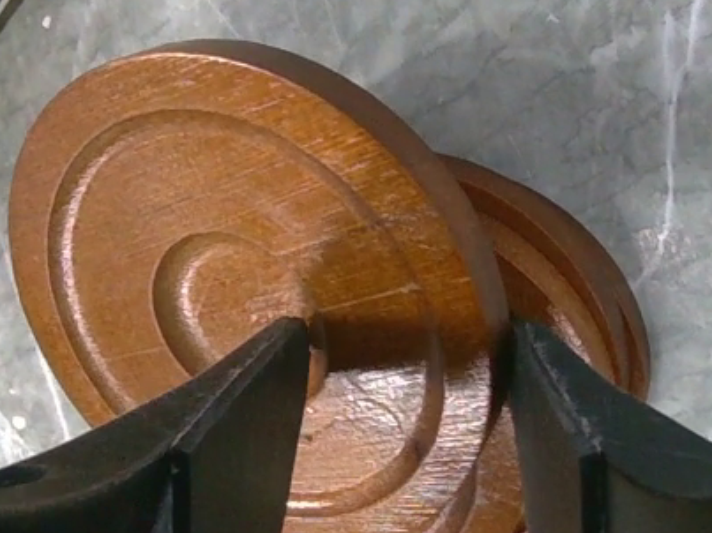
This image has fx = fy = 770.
The distance between the lens and point (435, 161) is 132 mm.
Measured in 3D, the distance from point (363, 142) to point (435, 161) is 15 mm.
The camera depth at point (424, 269) is 130 mm.
